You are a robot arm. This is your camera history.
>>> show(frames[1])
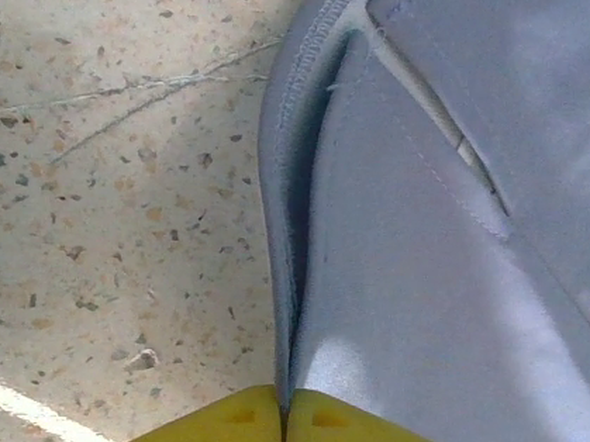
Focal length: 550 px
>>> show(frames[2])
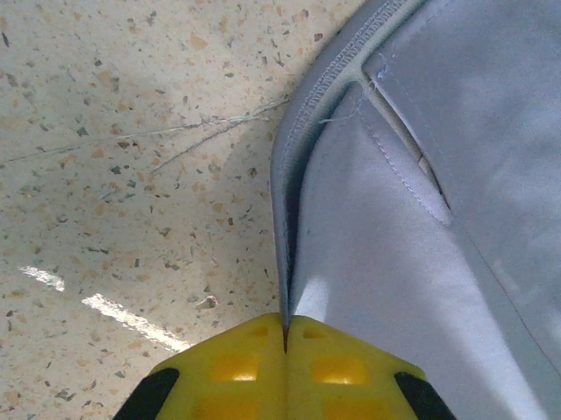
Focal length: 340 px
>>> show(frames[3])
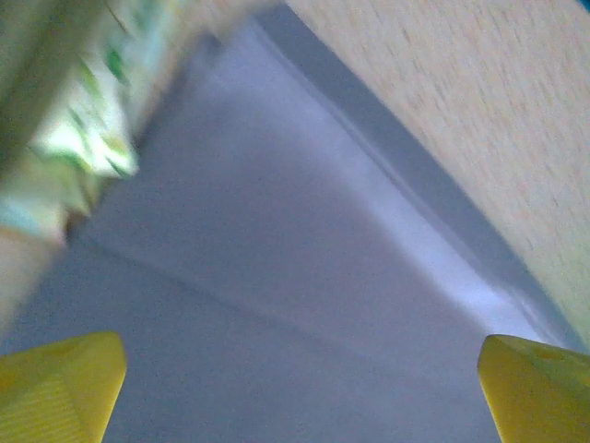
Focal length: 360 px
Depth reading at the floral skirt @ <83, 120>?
The floral skirt @ <83, 120> is at a depth of 4.8 inches.
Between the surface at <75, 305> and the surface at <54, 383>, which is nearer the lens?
Between the surface at <54, 383> and the surface at <75, 305>, the one more in the foreground is the surface at <54, 383>.
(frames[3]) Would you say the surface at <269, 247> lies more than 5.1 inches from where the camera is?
Yes.
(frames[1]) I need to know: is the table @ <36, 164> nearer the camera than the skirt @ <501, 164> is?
Yes.
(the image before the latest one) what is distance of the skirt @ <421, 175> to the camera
Judging by eye, the skirt @ <421, 175> is 6.1 inches from the camera.
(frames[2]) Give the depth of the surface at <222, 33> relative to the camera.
The surface at <222, 33> appears at a camera distance of 4.2 inches.
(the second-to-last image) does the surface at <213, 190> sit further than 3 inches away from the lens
Yes.
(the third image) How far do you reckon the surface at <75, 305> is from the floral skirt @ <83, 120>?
The direct distance between the surface at <75, 305> and the floral skirt @ <83, 120> works out to 3.6 inches.
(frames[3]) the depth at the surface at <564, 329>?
The range from the camera to the surface at <564, 329> is 11.4 inches.
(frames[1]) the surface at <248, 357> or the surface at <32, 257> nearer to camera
Measured from the camera, the closer of the surface at <248, 357> and the surface at <32, 257> is the surface at <32, 257>.
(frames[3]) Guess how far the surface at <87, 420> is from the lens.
The scene depth at the surface at <87, 420> is 3.1 inches.
